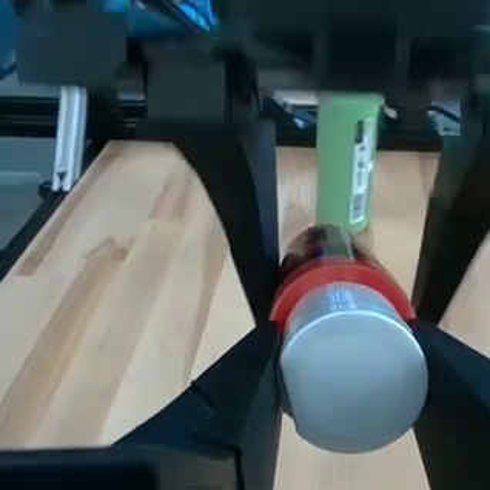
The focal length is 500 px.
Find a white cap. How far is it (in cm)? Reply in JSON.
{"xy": [355, 370], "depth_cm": 8.9}
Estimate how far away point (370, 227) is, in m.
0.483
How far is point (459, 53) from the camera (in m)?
0.128
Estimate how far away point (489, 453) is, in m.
0.067
